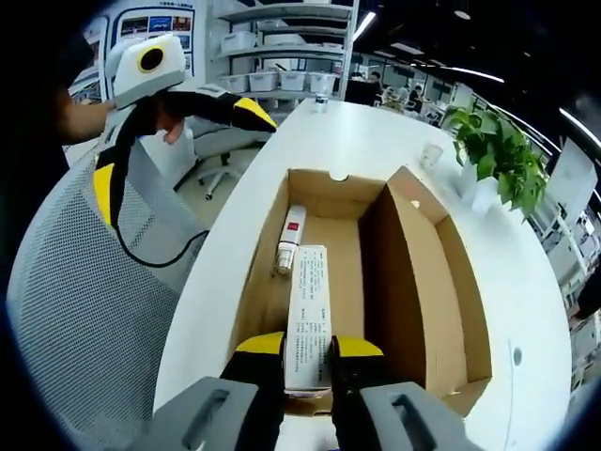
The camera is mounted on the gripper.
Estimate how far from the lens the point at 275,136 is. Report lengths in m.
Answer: I'd estimate 0.584 metres.
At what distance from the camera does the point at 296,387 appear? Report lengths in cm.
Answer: 8.5 centimetres or so.
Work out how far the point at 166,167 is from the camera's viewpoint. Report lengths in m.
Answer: Its depth is about 1.368 metres.
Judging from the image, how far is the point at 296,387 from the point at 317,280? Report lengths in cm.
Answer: Somewhere around 7.8 centimetres.
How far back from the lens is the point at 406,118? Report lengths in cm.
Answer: The depth is 113.0 centimetres.
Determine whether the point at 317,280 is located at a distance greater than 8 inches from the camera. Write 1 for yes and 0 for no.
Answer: 0
